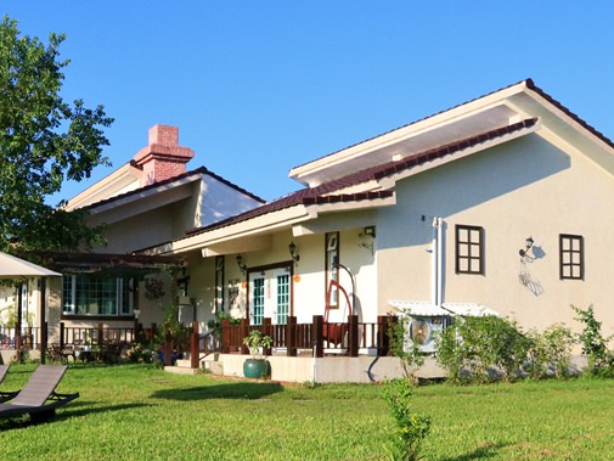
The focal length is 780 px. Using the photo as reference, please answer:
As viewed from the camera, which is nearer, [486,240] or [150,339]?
[486,240]

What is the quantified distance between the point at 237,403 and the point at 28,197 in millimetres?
8622

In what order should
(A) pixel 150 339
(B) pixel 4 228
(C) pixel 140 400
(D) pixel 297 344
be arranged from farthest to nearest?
1. (A) pixel 150 339
2. (B) pixel 4 228
3. (D) pixel 297 344
4. (C) pixel 140 400

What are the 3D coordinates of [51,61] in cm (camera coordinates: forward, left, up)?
(1865, 613, 404)

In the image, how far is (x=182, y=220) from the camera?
23757 mm

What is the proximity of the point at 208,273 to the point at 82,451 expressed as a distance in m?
14.7

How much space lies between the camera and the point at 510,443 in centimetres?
768

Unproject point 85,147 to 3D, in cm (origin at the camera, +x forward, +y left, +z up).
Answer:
(1861, 532, 199)

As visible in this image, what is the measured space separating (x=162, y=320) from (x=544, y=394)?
42.5 feet

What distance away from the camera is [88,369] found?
18.4 m

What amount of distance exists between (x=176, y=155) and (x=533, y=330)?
505 inches

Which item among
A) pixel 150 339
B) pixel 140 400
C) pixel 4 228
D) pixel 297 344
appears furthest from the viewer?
pixel 150 339

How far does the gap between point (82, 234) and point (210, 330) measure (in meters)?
4.13

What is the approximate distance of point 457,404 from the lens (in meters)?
11.2

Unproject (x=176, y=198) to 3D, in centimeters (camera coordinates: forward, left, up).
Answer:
(2304, 386, 93)

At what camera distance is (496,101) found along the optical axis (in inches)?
695

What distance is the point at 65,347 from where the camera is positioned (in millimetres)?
20684

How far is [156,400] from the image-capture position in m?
11.6

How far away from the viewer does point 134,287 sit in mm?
22352

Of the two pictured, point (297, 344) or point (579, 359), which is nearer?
point (297, 344)

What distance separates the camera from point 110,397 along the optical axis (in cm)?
1223

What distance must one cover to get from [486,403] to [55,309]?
14237 mm

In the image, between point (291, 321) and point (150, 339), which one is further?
point (150, 339)
